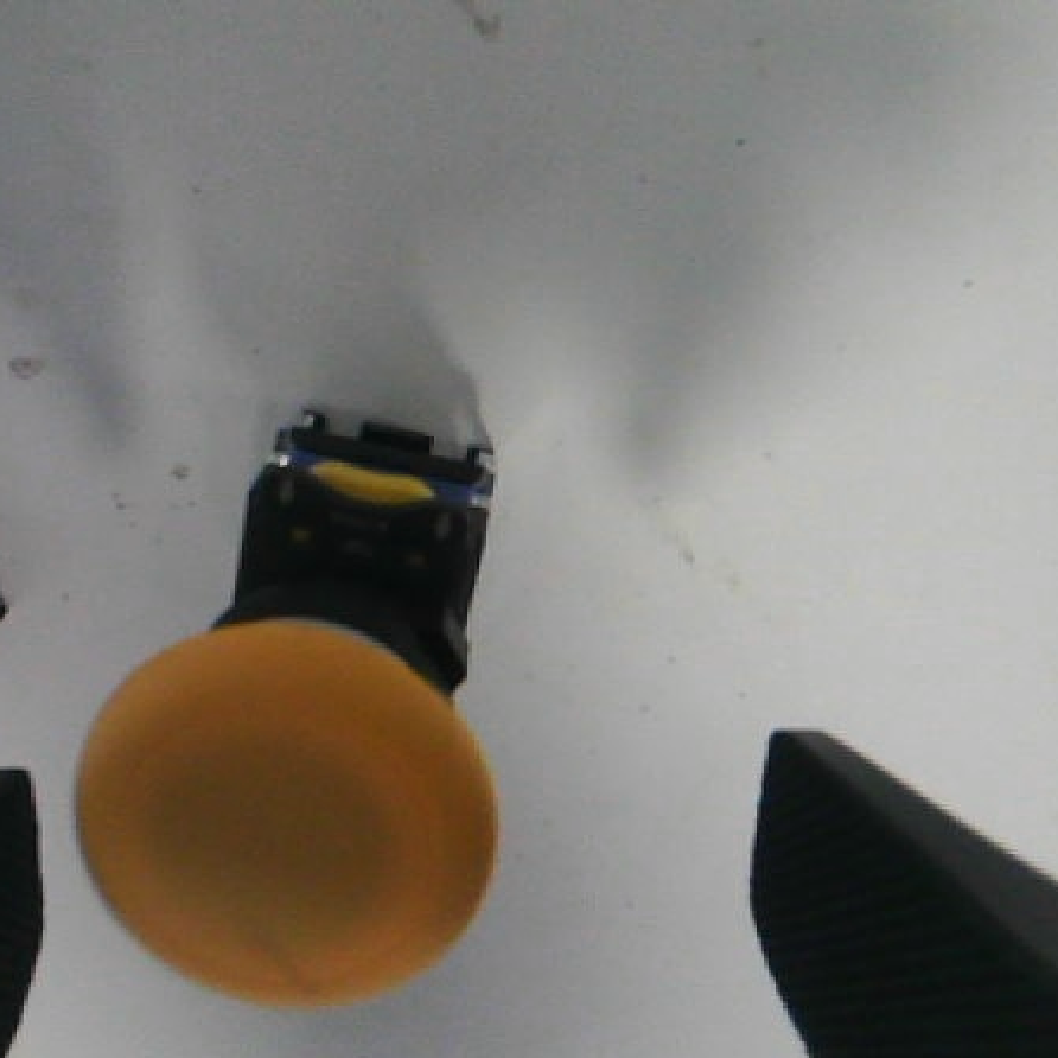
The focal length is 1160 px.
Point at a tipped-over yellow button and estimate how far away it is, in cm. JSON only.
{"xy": [290, 812], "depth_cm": 10.3}
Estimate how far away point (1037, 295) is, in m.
0.162
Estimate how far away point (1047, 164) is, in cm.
15.6
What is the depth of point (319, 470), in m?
0.136
